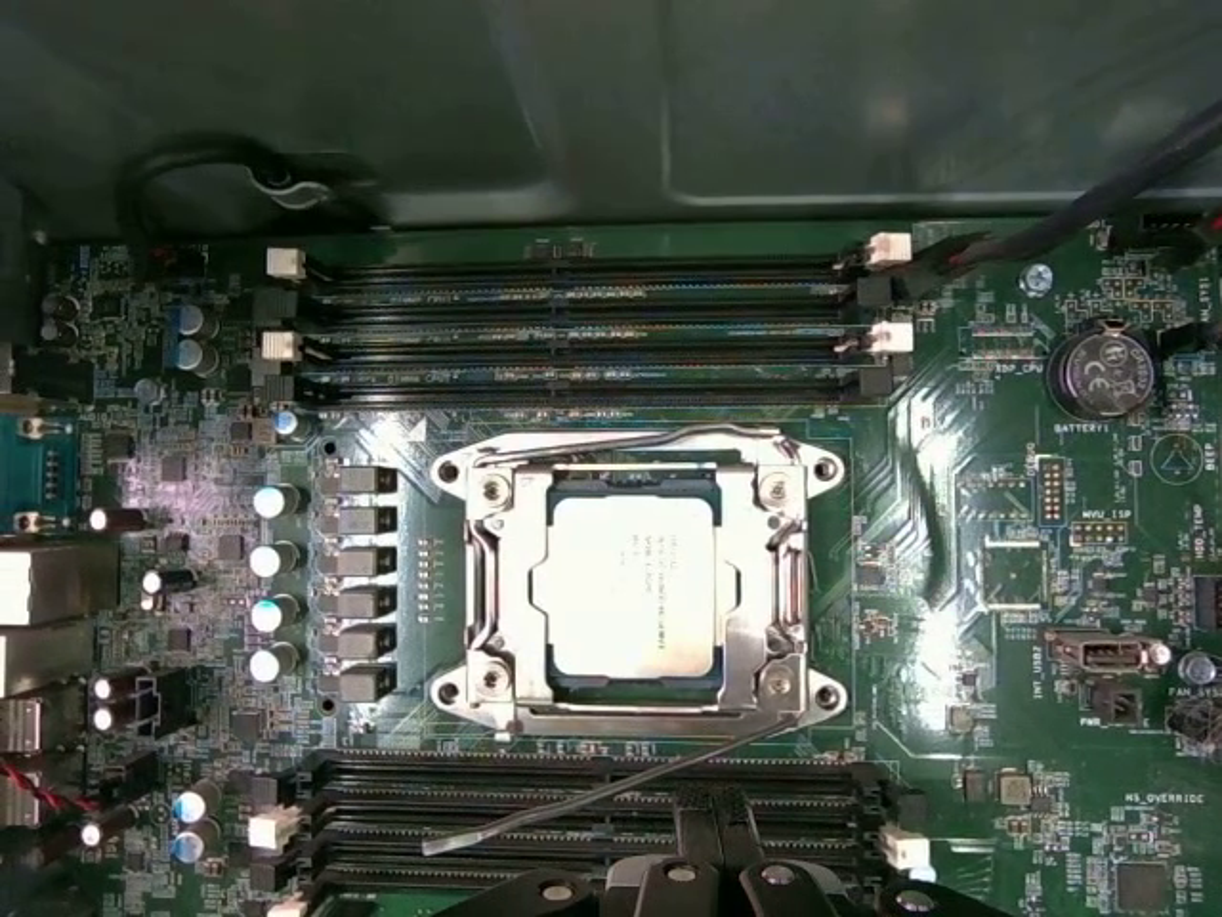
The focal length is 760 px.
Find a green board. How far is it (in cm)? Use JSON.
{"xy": [953, 480], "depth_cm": 18.8}
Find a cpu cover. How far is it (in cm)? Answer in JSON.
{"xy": [503, 572], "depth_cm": 18.1}
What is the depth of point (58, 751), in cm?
18.7
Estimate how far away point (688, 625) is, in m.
0.180
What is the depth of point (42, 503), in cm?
18.9
